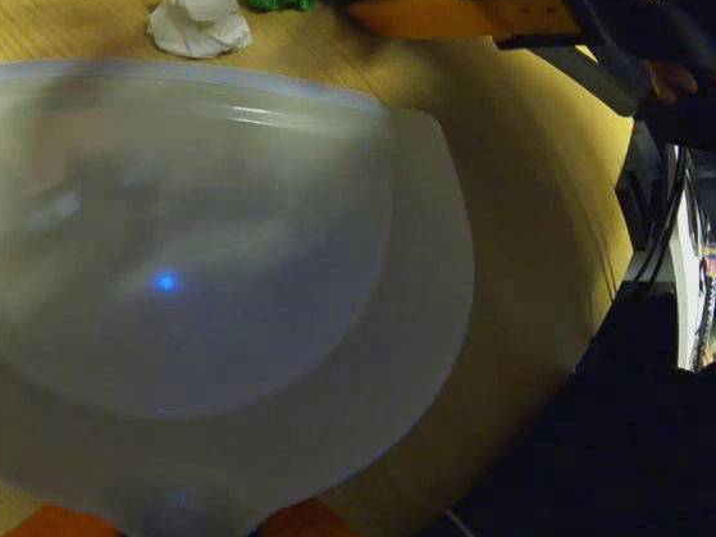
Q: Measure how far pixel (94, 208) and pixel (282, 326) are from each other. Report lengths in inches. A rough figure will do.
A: 3 in
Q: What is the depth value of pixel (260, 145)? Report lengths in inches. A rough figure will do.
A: 6 in
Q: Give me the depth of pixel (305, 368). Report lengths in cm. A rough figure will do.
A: 15 cm
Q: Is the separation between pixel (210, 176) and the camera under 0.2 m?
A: Yes
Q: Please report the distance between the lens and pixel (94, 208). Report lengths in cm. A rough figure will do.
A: 12 cm
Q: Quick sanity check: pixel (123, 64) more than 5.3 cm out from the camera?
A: Yes
